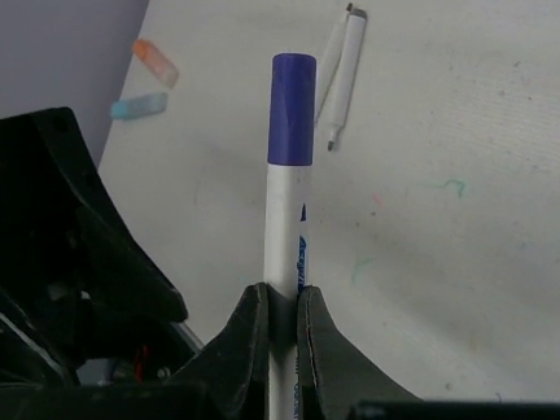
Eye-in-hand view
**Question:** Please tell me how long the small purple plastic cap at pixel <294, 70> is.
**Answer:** 0.030 m

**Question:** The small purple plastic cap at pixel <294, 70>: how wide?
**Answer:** 0.012 m

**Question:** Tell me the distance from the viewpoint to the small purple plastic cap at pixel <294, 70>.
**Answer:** 0.136 m

